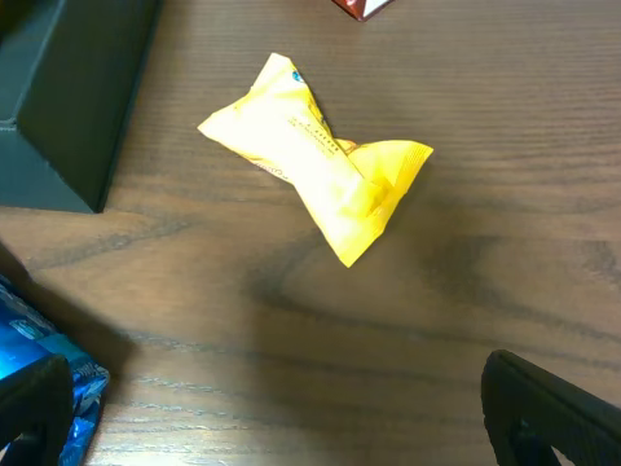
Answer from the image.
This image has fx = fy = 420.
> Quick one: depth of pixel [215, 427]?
18.2 cm.
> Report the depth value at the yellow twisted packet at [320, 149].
19.5 cm.
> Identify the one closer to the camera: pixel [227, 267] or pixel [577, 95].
Pixel [227, 267].
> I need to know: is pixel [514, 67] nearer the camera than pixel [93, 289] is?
No.
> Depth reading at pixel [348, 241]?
19.5 cm.
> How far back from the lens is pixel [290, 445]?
18.1 cm.
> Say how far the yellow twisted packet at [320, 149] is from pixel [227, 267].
7.4 cm.
